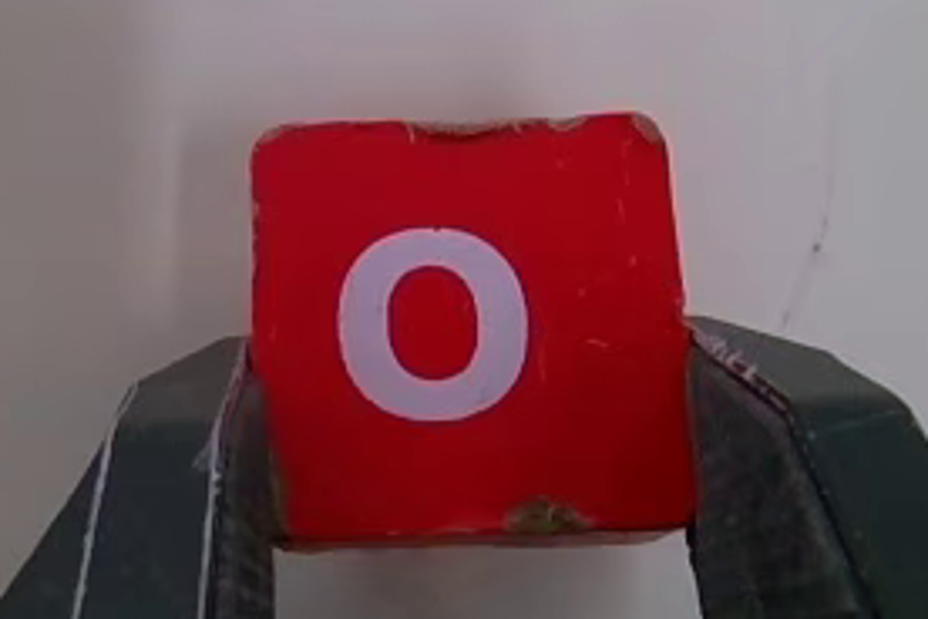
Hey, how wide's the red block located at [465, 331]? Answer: In reality, the red block located at [465, 331] is 3.1 cm wide.
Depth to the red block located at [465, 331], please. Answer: The red block located at [465, 331] is at a depth of 9.6 cm.
